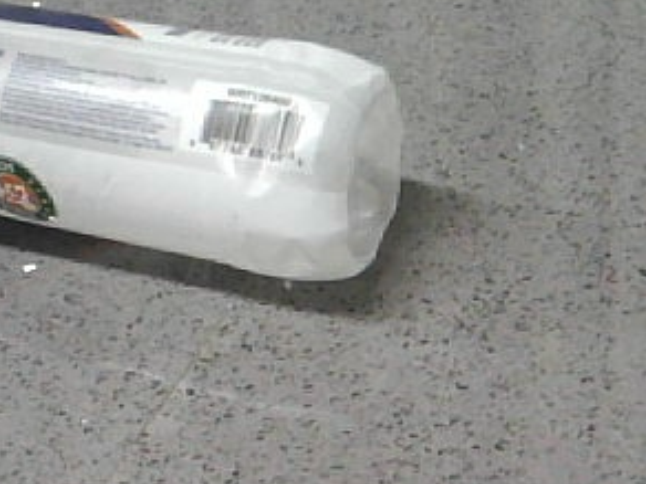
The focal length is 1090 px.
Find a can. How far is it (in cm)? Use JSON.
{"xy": [237, 149], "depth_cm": 31.7}
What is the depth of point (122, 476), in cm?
31.6
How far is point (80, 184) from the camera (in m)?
0.343
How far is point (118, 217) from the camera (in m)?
0.345
